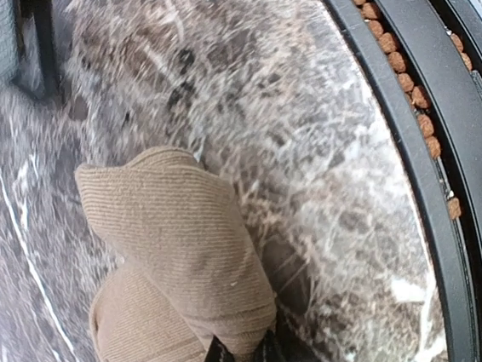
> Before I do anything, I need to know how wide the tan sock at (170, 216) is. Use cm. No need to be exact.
roughly 4cm
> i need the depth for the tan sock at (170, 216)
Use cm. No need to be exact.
roughly 8cm
